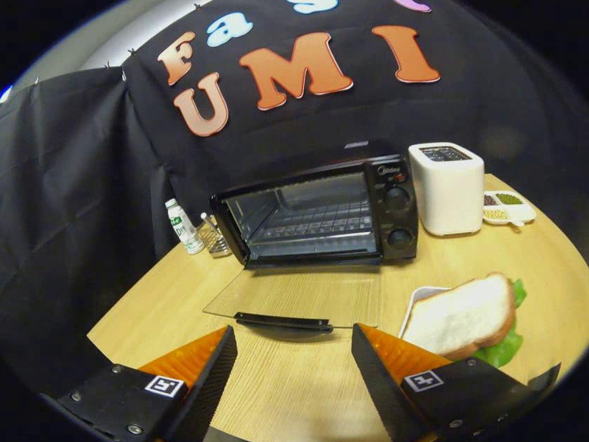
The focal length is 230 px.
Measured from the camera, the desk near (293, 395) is 195 mm away.
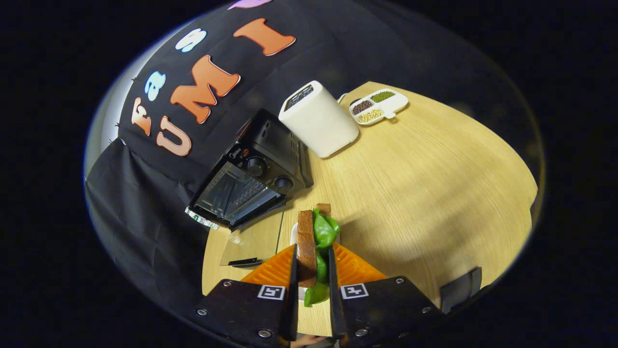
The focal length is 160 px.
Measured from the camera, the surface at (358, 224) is 234 mm away.
